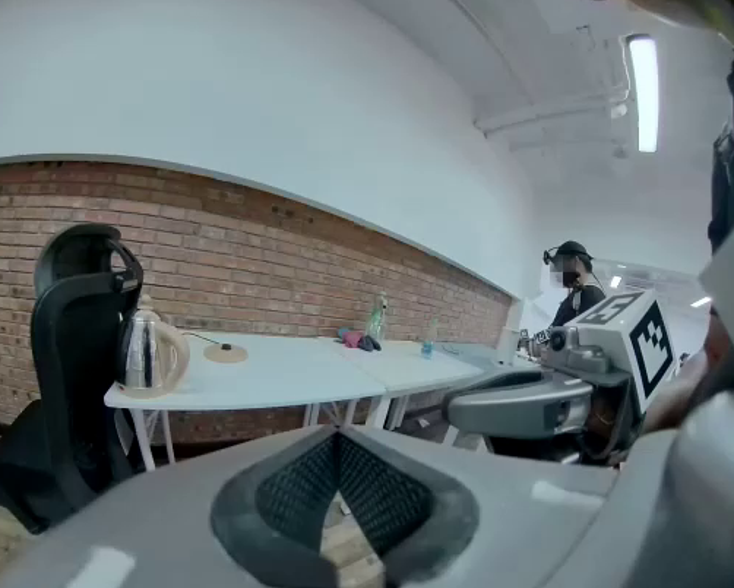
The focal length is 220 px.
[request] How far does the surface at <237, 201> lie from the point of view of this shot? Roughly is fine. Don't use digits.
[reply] Eighty-eight centimetres
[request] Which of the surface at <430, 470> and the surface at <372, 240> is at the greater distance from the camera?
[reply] The surface at <372, 240>
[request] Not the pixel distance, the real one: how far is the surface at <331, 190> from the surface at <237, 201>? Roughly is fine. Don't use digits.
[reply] Forty-five centimetres
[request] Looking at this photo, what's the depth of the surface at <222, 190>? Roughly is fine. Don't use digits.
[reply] Eighty-four centimetres
